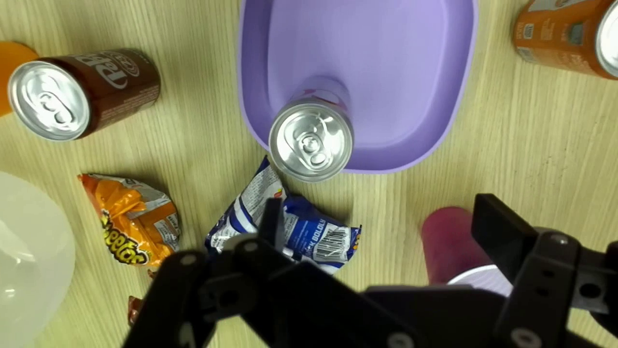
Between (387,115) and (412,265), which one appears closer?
(387,115)

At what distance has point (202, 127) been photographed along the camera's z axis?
0.344 metres

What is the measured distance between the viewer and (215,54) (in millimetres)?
317

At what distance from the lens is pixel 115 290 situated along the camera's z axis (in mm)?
432

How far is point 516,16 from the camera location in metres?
0.289

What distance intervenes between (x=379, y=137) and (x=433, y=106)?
0.180 ft

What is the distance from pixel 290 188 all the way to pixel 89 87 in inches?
7.62

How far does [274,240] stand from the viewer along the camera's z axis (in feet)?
0.398

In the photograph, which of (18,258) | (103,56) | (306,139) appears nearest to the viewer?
(306,139)

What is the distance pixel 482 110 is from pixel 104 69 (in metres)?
0.313

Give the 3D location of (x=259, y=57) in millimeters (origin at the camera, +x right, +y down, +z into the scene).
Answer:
(-46, -98, 306)

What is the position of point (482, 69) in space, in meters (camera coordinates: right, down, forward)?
(0.148, -0.087, 0.306)

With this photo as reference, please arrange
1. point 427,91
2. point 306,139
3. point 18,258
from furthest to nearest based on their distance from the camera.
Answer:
point 18,258 → point 427,91 → point 306,139

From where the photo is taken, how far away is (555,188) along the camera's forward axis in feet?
1.125

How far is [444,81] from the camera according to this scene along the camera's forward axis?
0.304 metres

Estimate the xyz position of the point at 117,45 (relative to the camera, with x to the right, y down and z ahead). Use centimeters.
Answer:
(-17.7, -11.3, 32.0)

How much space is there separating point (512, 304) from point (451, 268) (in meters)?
0.202

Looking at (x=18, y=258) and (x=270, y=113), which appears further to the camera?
(x=18, y=258)

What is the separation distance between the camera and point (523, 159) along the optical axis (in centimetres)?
33.4

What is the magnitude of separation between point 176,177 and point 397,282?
268 millimetres

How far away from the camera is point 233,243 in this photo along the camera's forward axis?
117 millimetres

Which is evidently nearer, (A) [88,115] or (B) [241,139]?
(A) [88,115]

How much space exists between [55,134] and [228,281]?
0.717 feet
